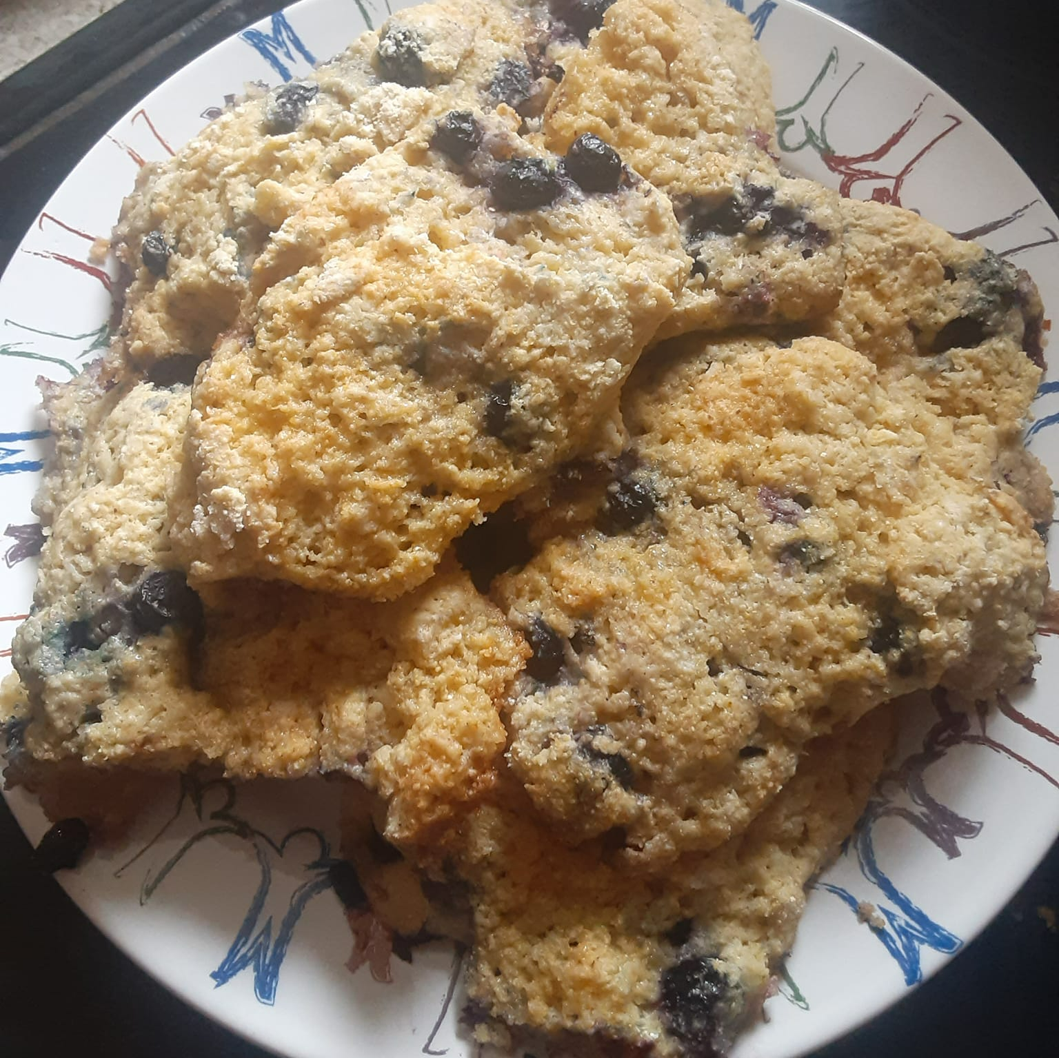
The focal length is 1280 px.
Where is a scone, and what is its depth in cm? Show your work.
Position in the image: (751, 590)
Edge pixels: (513, 772), (954, 429)
Size in pixels = √((954 - 513)² + (772 - 429)²) = 559 px
Physical size ≈ 13.0 cm
Depth = focal length × physical size / size in pixels = 1280 × 13.0 / 559 = 29.8 cm
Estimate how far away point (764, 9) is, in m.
0.382
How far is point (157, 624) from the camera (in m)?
0.303
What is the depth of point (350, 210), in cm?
29.9
